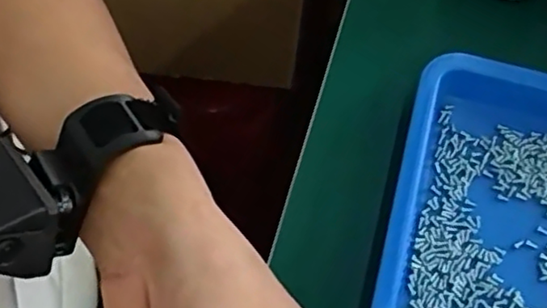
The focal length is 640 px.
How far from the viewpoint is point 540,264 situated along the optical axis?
0.324 m

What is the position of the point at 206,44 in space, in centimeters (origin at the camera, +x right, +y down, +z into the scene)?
(-5.7, -9.4, 54.2)

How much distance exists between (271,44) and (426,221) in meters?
0.246

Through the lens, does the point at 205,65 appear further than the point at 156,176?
Yes

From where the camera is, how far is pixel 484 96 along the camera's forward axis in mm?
350

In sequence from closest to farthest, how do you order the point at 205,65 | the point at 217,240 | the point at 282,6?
the point at 217,240 → the point at 282,6 → the point at 205,65

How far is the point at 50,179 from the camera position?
10.62 inches

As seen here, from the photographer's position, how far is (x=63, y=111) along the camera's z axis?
291mm

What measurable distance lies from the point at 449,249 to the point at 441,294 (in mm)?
24

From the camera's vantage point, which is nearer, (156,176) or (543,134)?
(156,176)

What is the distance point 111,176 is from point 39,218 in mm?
32

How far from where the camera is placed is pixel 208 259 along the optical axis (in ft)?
0.778

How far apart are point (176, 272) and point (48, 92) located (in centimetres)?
11.4

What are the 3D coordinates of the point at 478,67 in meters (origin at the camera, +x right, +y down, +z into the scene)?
(0.113, -0.047, 0.344)

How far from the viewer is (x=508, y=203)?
338mm

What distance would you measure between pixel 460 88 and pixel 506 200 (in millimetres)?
65

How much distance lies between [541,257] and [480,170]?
0.176 ft

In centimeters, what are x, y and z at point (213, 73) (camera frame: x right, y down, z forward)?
(-5.3, -7.1, 56.0)

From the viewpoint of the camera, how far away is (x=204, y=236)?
0.797 ft

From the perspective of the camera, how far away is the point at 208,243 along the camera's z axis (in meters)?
0.241

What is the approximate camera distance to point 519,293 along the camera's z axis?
318 mm

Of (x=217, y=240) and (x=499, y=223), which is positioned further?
(x=499, y=223)

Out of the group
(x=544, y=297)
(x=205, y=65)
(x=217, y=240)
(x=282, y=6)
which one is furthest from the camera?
(x=205, y=65)
